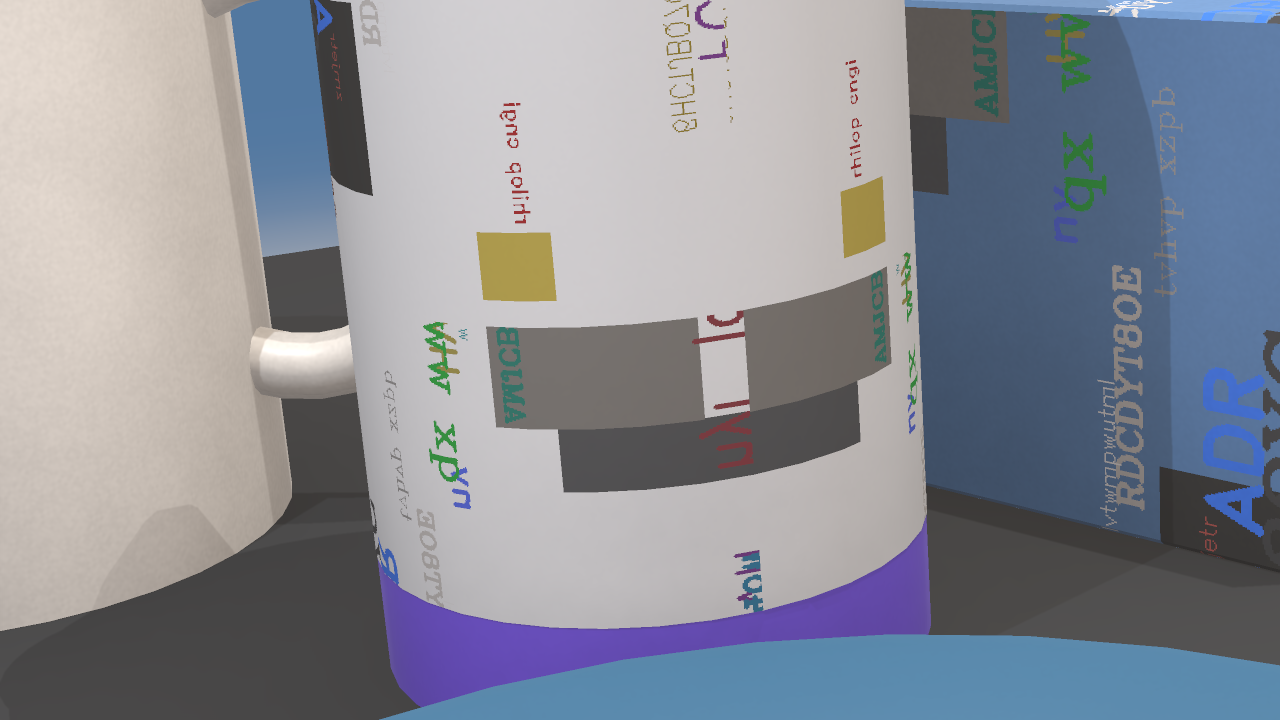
Prompt: At what distance from the camera does point (945, 512) appear, in millimetres? Reply in plain English.
Response: Point (945, 512) sits 310 millimetres from the camera.

Prompt: i need the depth for point (429, 404)
Use millimetres. Reply in plain English.
Response: The photo places point (429, 404) at a depth of 243 millimetres.

Prompt: Between point (429, 404) and point (377, 284), how far is it, in millimetres? Reply in plain English.
Response: As the crow flies, point (377, 284) to point (429, 404) is 15 millimetres.

